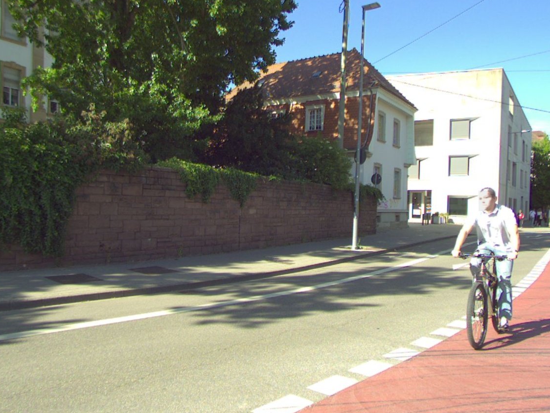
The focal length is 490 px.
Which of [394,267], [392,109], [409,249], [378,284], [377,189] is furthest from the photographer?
[392,109]

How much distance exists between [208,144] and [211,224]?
569cm

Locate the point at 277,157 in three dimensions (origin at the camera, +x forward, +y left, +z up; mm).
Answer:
(20946, -46, 2013)

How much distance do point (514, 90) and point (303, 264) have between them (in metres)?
46.7

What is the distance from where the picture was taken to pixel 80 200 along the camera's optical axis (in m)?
10.8

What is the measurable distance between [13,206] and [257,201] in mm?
8542

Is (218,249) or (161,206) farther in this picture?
(218,249)

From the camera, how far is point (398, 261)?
1505cm

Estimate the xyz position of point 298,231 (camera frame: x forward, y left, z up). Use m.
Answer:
(19.24, -0.86, -0.94)

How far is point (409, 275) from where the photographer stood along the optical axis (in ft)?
39.9

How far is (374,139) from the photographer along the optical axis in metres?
27.5

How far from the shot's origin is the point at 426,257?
16368mm

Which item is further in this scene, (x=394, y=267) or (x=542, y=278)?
(x=394, y=267)

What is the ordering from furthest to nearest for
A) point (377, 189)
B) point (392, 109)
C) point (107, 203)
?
1. point (392, 109)
2. point (377, 189)
3. point (107, 203)

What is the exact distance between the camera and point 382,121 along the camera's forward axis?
3063 cm

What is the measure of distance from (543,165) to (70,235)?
79.1 meters

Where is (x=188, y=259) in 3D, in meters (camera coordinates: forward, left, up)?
(12.67, 2.31, -1.35)

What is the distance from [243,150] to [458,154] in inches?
1337

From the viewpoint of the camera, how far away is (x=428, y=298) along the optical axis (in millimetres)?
9025

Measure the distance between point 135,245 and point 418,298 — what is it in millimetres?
6776

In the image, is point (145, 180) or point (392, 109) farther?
point (392, 109)

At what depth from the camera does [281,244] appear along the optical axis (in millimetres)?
17992

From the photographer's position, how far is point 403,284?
1060 cm
